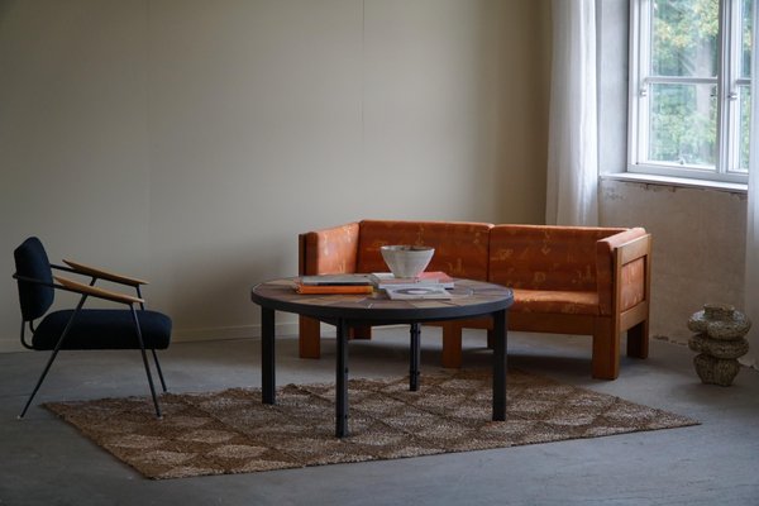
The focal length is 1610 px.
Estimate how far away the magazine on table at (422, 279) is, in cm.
735.9
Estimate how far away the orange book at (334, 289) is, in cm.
718.5
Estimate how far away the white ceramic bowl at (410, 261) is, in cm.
739.3
